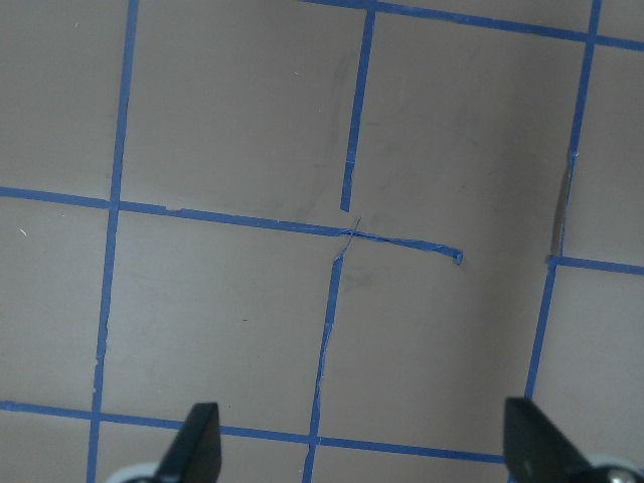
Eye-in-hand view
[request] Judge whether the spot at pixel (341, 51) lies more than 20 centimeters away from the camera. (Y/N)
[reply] Y.
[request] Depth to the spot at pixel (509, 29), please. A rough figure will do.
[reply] Approximately 49 centimeters.
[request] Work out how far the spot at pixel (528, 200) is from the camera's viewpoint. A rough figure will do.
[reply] Approximately 51 centimeters.
